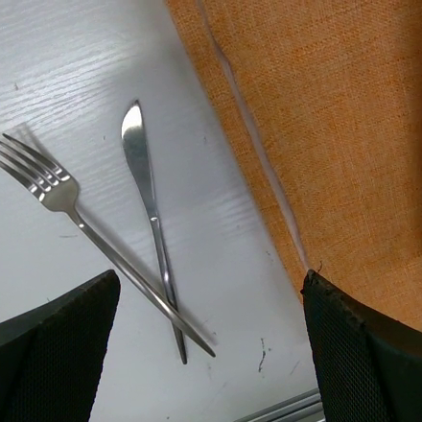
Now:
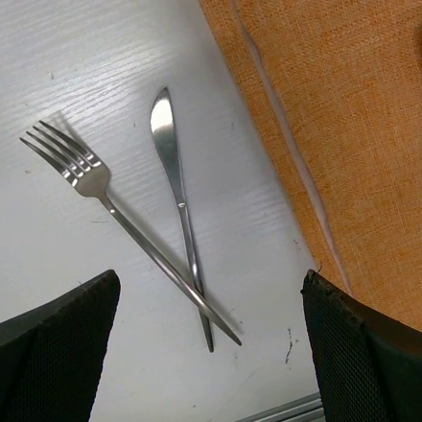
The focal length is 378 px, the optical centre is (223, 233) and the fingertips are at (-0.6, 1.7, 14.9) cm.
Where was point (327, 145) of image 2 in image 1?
[298, 159]
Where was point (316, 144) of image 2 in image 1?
[287, 158]
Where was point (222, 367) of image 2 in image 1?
[196, 379]
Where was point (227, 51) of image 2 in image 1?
[199, 66]
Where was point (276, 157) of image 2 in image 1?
[249, 171]
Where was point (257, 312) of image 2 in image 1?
[230, 323]
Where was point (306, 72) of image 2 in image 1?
[278, 88]
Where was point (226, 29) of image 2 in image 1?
[198, 44]
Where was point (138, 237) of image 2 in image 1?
[108, 251]
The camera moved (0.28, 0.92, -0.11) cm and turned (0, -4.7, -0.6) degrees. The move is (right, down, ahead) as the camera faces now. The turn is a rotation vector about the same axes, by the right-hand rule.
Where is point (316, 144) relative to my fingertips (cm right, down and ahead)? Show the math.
Same point in image 1: (287, 158)
Lens distortion: small
Without the rotation = (287, 158) rotated by (0, 4.7, 0.6) degrees = (320, 158)
Disparity in y = 158 - 144 = 14 px
Pixels from centre = 158 - 233 = -75 px
Depth = (focal length × move down - pixels from centre × move ahead) / disparity = (378 × 0.92 - (-75) × (-0.11)) / 14 = (347.76 - 8.25) / 14 = 339.51 / 14 = 24.3 cm
Right of the camera = (x - centre x) × depth / focal length = (316 - 223) × 24.3 / 378 = 6.0 cm
Down from the camera = (y - centre y) × depth / focal length = (144 - 233) × 24.3 / 378 = -5.7 cm
Offset = (right, down, depth) - fingertips = (6.0, -5.7, 24.3) - (-0.6, 1.7, 14.9) = (6.6, -7.4, 9.4) cm
Between the fingers? no
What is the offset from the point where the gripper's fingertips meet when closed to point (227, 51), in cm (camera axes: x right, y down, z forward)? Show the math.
Same point in image 1: (199, 66)
Lens distortion: small
Without the rotation = (199, 66) rotated by (0, 4.7, 0.6) degrees = (232, 66)
Disparity in y = 66 - 51 = 15 px
Pixels from centre = 66 - 233 = -167 px
Depth = (focal length × move down - pixels from centre × move ahead) / disparity = (378 × 0.92 - (-167) × (-0.11)) / 15 = (347.76 - 18.37) / 15 = 329.39 / 15 = 22.0 cm
Right of the camera = (x - centre x) × depth / focal length = (227 - 223) × 22.0 / 378 = 0.2 cm
Down from the camera = (y - centre y) × depth / focal length = (51 - 233) × 22.0 / 378 = -10.6 cm
Offset = (right, down, depth) - fingertips = (0.2, -10.6, 22.0) - (-0.6, 1.7, 14.9) = (0.8, -12.3, 7.1) cm
Between the fingers? no
